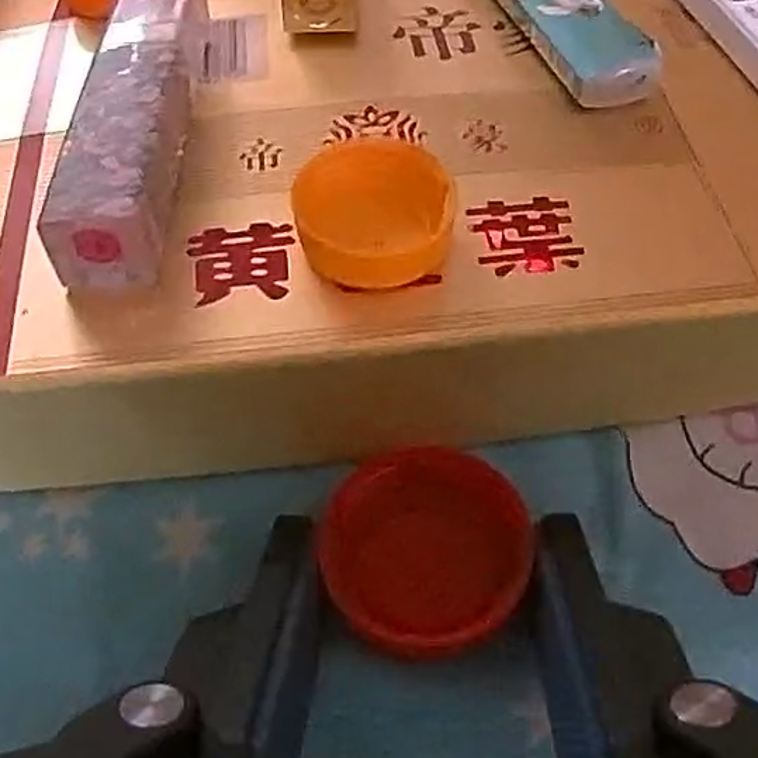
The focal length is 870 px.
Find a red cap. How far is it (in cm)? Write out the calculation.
Location: (426, 537)
Edges: (424, 449), (424, 657)
Apparent size = 657 - 449 = 208 px
True size ≈ 3.0 cm
Depth = focal length × true size / apparent size = 870 × 3.0 / 208 = 12.5 cm
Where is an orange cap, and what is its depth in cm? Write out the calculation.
Location: (371, 207)
Edges: (293, 214), (453, 214)
Apparent size = 453 - 293 = 160 px
True size ≈ 2.9 cm
Depth = focal length × true size / apparent size = 870 × 2.9 / 160 = 15.8 cm
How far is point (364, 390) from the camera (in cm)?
11.9
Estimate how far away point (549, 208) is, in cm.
17.3
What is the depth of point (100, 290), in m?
0.15
